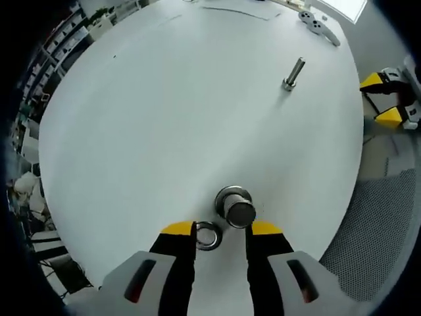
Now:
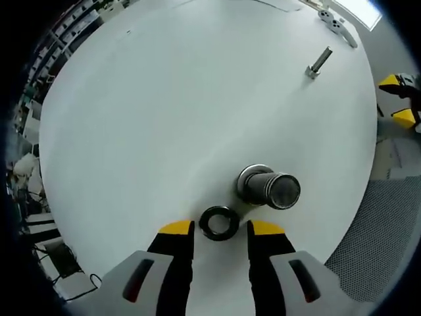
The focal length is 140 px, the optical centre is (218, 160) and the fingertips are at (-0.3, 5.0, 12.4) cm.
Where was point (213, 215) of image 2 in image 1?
[200, 228]
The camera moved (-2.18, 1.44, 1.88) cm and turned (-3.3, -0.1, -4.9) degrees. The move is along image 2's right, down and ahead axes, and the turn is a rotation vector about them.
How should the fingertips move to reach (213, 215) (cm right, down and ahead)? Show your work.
In image 1: (200, 228)
Lens distortion: too large to triangulate
Estimated depth ≈ 12.2 cm
Right of the camera ≈ -0.5 cm
Down from the camera ≈ 5.1 cm
Offset = (right, down, depth) − fingertips = (-0.5, 5.1, 12.2) − (-0.3, 5.0, 12.4) = (-0.2, 0.1, -0.2) cm
Would the fingertips close on that exact spot? yes
